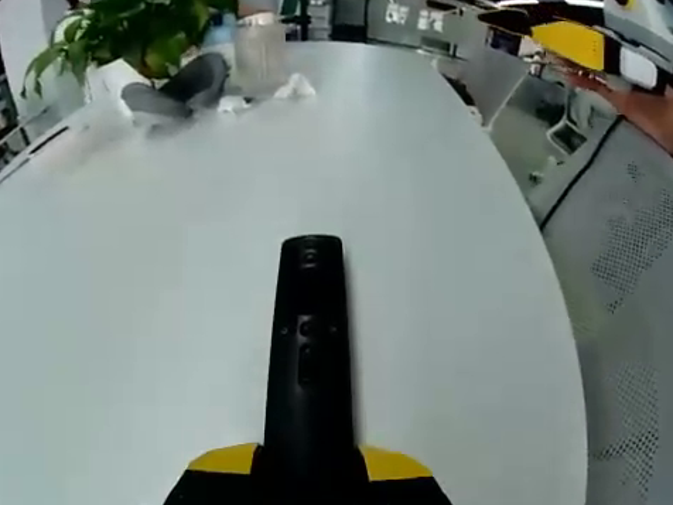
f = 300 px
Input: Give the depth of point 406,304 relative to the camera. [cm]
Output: Approximately 16.8 cm.
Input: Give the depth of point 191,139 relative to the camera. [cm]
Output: Approximately 31.5 cm.
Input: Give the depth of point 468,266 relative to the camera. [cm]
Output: Approximately 19.3 cm.
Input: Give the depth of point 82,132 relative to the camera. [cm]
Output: Approximately 41.8 cm.
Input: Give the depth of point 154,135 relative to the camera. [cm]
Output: Approximately 33.8 cm.
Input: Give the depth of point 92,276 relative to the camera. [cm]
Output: Approximately 16.7 cm.
